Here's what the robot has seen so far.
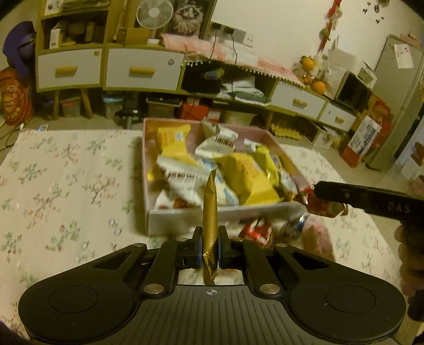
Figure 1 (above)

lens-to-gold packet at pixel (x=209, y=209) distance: 13.6 cm
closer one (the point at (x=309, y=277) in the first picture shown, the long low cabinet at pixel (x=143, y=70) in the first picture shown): the point at (x=309, y=277) in the first picture shown
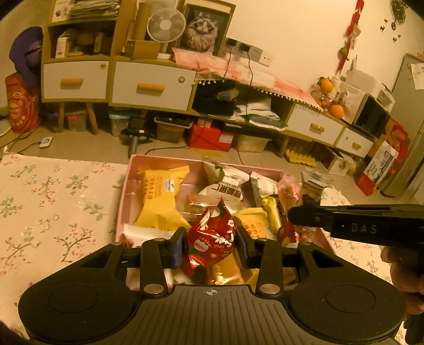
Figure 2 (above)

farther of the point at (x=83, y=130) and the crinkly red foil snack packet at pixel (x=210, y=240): the point at (x=83, y=130)
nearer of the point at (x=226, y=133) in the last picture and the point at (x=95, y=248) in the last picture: the point at (x=95, y=248) in the last picture
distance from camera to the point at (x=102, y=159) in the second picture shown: 76.4 cm
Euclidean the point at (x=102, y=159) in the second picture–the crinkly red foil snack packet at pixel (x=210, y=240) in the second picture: 81.6 cm
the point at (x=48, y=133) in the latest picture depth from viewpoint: 76.6 cm
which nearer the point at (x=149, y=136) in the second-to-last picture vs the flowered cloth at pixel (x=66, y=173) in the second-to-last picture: the flowered cloth at pixel (x=66, y=173) in the second-to-last picture
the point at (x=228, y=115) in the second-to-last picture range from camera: 111.7 cm
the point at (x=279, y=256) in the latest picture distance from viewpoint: 8.2 cm
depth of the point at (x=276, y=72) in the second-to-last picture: 96.1 cm
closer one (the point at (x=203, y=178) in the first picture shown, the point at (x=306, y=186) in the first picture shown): the point at (x=203, y=178) in the first picture shown
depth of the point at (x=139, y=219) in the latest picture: 18.9 cm
